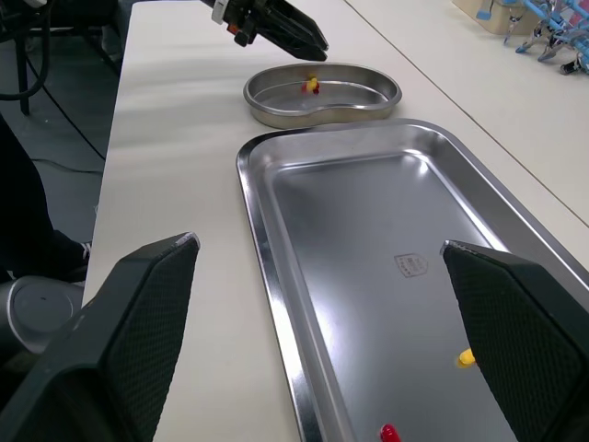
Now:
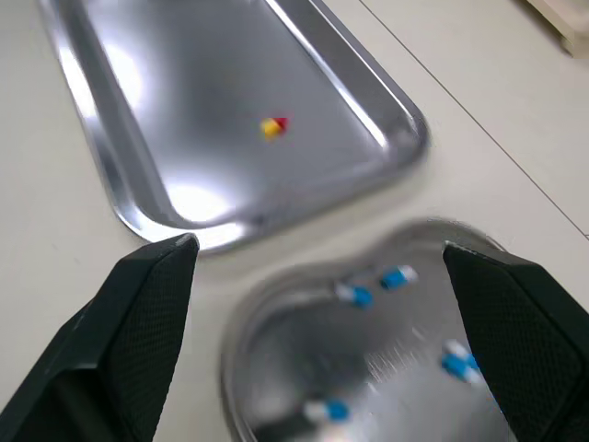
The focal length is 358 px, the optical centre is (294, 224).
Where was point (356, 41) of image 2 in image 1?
[569, 256]
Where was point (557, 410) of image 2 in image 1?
on the gripper
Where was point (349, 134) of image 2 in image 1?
hidden
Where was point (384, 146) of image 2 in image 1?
out of view
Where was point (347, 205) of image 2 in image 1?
out of view
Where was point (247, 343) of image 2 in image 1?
out of view
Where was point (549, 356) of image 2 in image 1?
on the gripper
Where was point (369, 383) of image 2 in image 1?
out of view
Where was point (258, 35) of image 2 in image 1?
[440, 225]
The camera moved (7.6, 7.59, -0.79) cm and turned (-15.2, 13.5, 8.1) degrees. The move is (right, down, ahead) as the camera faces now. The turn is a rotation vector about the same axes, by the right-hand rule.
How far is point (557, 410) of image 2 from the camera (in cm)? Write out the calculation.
Match in image 1: it moves with the camera, so can't triangulate
Depth by eye ≈ 6.0 cm
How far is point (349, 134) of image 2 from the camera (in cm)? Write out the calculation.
Match in image 1: hidden, so can't triangulate
Depth by eye ≈ 27.0 cm
